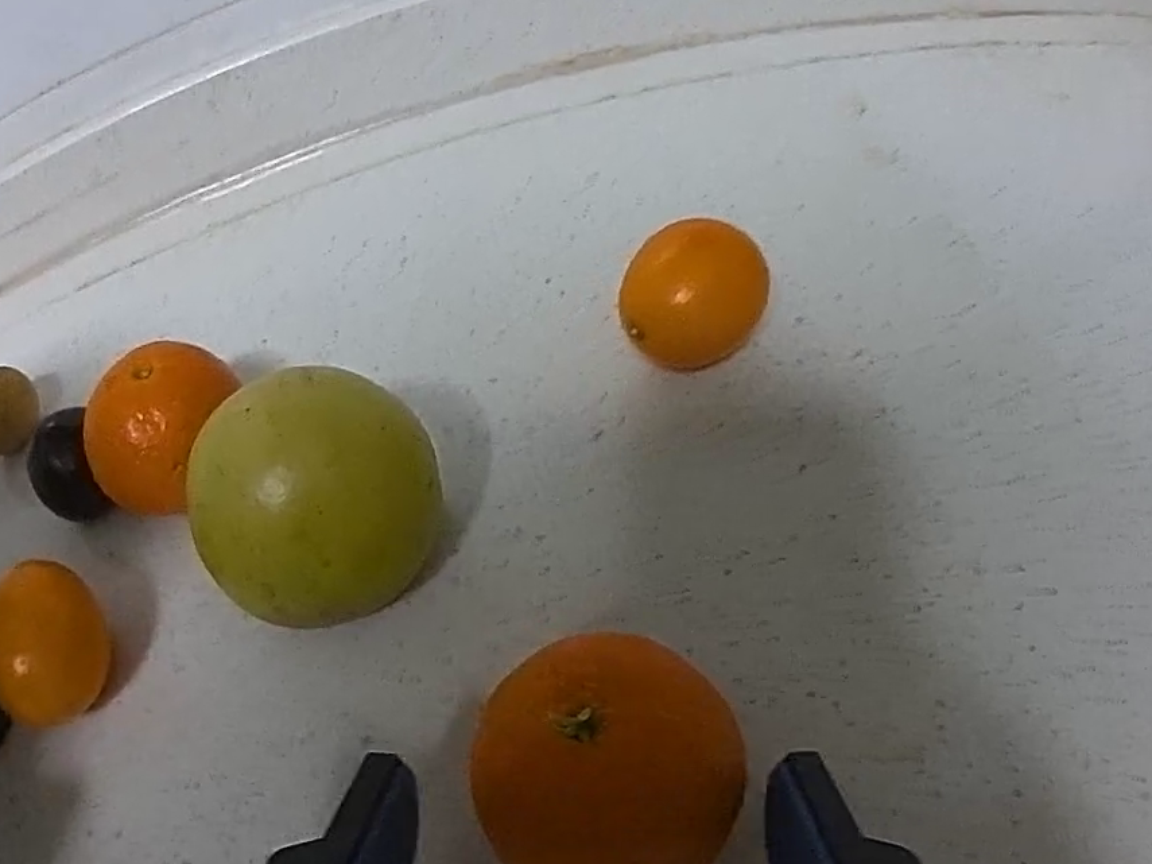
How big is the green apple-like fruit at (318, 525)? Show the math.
True size ≈ 4.6 cm
Endpoints: (292, 369), (335, 623)
Apparent size = √((335 - 292)² + (623 - 369)²) = 258 px
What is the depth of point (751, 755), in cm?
13.7
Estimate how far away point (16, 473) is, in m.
0.200
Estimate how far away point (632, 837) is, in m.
0.105
